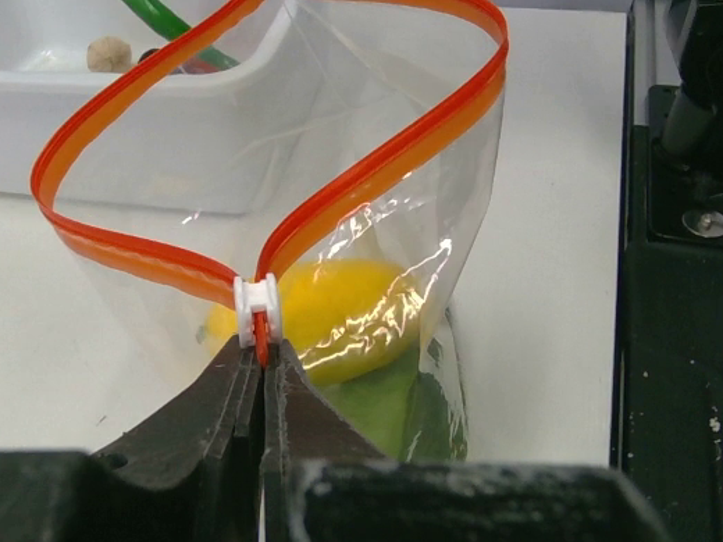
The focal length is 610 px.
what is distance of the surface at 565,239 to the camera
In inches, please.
18.6
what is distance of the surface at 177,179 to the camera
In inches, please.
17.6
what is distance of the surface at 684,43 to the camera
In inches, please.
17.2
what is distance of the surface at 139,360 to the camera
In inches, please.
16.0
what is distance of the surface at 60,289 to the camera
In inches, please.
17.7
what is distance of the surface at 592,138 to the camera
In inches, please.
21.7
